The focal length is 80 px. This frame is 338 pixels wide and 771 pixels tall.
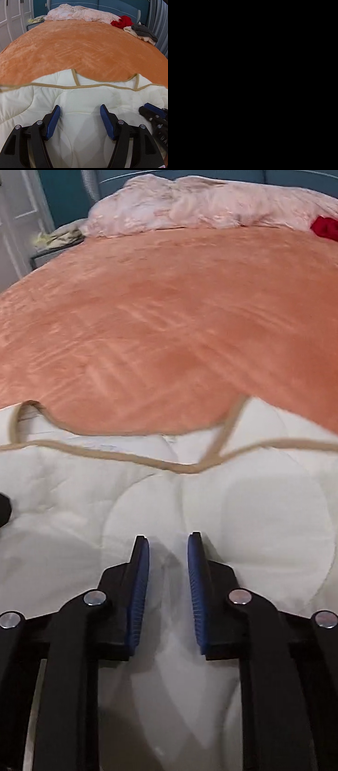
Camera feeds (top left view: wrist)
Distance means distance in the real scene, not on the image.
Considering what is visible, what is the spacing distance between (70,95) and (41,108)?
51 millimetres

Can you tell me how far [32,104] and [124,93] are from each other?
0.16 metres

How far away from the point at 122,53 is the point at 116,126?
0.32 m

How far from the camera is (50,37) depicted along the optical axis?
1.180 ft

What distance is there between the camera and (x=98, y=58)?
25.6 centimetres

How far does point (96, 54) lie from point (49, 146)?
286mm

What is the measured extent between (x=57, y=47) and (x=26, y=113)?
27.1 centimetres

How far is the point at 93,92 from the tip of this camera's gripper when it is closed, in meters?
0.03

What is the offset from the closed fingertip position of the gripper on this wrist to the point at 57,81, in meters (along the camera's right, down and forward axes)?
(-0.045, -0.045, 0.021)

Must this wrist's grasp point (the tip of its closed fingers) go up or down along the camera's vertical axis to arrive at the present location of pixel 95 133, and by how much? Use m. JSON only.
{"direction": "down", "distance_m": 0.024}

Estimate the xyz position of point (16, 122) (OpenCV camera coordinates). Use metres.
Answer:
(-0.104, 0.059, 0.080)

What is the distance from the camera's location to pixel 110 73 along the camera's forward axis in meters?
0.22

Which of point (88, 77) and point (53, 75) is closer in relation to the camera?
point (53, 75)

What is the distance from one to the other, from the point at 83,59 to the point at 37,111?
198mm

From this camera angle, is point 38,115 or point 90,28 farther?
point 90,28

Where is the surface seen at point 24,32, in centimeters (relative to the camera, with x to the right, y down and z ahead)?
(-116.6, -106.7, 101.1)

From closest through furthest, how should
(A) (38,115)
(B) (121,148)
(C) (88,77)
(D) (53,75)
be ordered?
(B) (121,148)
(A) (38,115)
(D) (53,75)
(C) (88,77)

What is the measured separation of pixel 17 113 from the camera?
3.63 inches

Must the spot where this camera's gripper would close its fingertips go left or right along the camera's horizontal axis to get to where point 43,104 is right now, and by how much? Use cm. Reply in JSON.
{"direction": "left", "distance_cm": 5.7}

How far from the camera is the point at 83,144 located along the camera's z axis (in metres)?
0.08

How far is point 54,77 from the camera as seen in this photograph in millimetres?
157

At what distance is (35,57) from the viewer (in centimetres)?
23.9

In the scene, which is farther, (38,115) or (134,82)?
(134,82)

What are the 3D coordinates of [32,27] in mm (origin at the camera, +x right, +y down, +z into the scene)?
(-1008, -1153, 1064)

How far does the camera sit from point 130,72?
0.758 ft

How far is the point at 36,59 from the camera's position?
0.23 metres

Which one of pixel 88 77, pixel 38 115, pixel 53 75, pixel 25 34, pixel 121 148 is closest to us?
pixel 121 148
